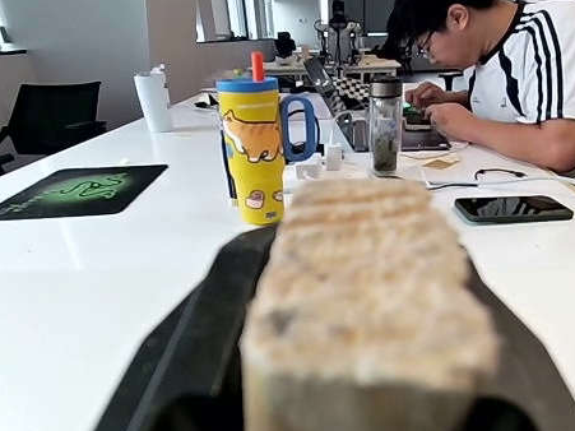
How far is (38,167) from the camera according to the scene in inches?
38.94

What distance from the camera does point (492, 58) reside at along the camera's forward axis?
3.099ft

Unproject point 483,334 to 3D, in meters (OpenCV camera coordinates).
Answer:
(0.033, 0.020, 0.061)

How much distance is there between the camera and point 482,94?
3.266 ft

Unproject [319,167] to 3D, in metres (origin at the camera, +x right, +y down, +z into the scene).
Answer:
(0.059, -0.087, 0.700)

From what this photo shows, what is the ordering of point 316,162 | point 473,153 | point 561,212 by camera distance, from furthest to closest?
point 473,153 > point 316,162 > point 561,212

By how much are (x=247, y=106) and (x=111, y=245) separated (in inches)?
10.90

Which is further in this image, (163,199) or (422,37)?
(422,37)

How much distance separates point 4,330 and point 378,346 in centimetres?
47.3

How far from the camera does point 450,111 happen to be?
0.967m

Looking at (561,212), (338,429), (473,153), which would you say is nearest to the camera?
(338,429)

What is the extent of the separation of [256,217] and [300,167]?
0.450ft

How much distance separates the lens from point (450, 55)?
0.962 meters

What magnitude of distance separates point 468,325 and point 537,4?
1087 mm

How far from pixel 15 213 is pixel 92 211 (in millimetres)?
130

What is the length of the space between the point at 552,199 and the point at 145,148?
974 mm

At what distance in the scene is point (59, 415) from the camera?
312 mm

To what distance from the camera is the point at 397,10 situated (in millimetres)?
972

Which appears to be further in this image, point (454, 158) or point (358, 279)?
point (454, 158)

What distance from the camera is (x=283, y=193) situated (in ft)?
2.015

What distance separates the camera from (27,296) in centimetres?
47.3

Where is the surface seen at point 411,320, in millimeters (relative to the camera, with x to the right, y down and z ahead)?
(21, 18, 63)
